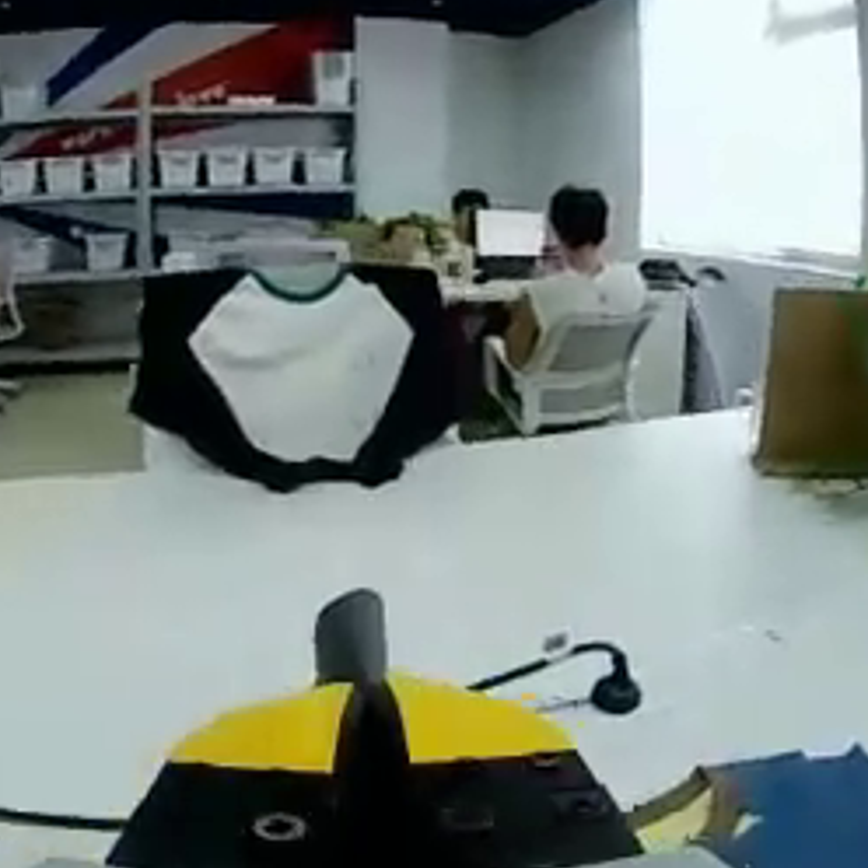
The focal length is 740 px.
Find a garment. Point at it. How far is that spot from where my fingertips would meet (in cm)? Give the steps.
Where the fingertips would meet: at (365, 638), depth ≈ 12.4 cm
Garment: at (288, 383), depth ≈ 102.5 cm
Forward = object depth − fingertip depth = 102.5 − 12.4 = 90.1 cm
Right of the fingertips ≈ -12.5 cm
Down from the fingertips ≈ -1.1 cm
Distance = √(forward² + right² + down²) = √(90.1² + (-12.5)² + (-1.1)²) = 91.0 cm
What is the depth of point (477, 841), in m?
0.06
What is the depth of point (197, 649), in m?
0.54
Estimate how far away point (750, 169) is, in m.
3.26
